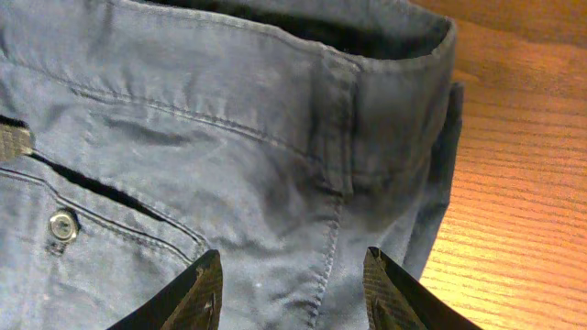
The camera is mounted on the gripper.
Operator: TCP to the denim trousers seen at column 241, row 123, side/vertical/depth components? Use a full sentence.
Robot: The arm brings its fingertips to the denim trousers by translating the gripper 2.2 centimeters to the left, 3.2 centimeters up and 5.8 centimeters forward.
